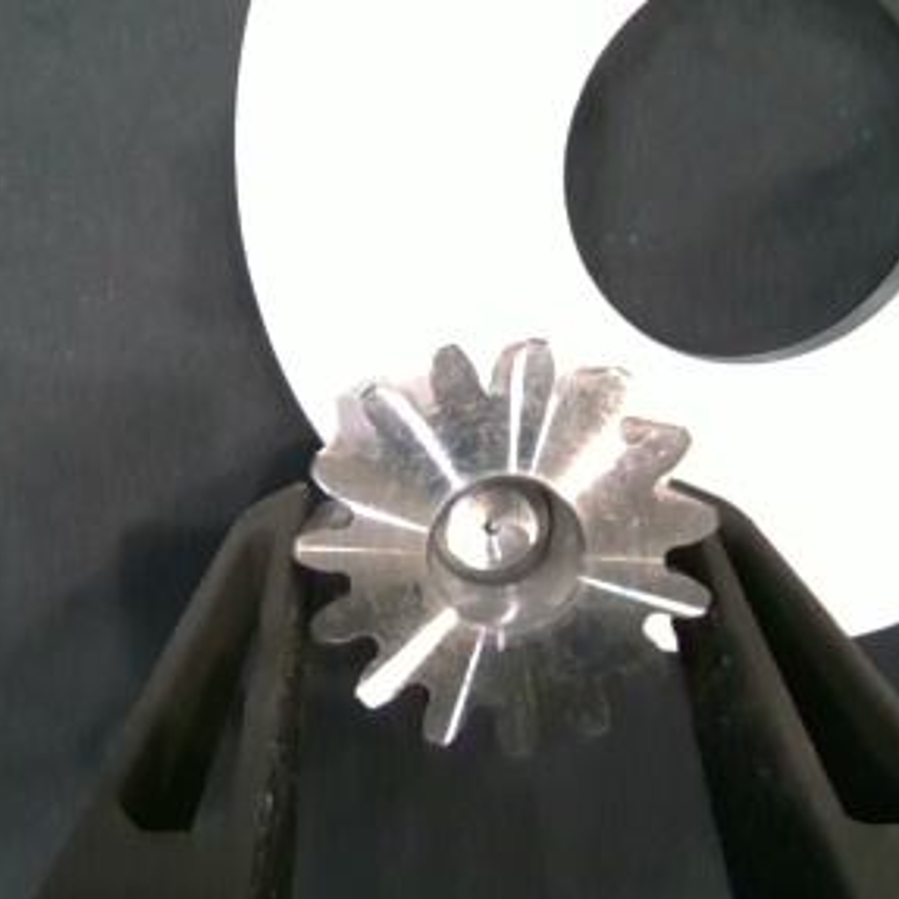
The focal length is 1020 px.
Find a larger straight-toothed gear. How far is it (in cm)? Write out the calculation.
Position in the image: (505, 518)
Endpoints: (484, 705), (532, 342)
Span in pixels = sqrt((532 - 484)**2 + (705 - 342)**2) = 366 px
Actual span ~ 3.7 cm
Distance = focal length * actual span / span in pixels = 1020 * 3.7 / 366 = 10.3 cm
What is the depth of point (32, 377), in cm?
15.5
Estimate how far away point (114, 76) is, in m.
0.141
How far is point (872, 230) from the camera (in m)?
0.139
